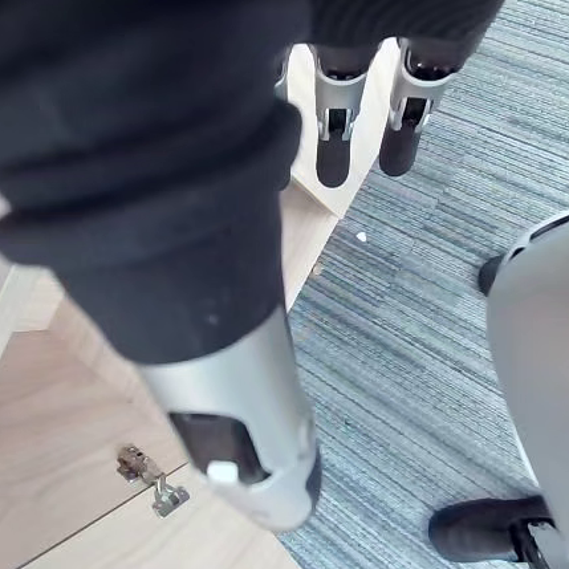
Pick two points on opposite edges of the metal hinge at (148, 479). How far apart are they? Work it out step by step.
Real size ≈ 10.0 cm
Edge pixels: (120, 451), (177, 507)
Size in the image = √((177 − 120)² + (507 − 451)²) = 80 px
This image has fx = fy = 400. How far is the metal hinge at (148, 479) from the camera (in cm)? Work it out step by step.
Depth = focal length × real size / size in the image = 400 × 10.0 / 80 = 50.0 cm
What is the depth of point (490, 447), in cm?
53.7
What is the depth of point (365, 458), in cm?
59.0
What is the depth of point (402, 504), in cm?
56.8
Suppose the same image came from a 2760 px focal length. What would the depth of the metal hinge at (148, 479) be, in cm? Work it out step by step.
Depth = focal length × real size / size in the image = 2760 × 10.0 / 80 = 345.0 cm
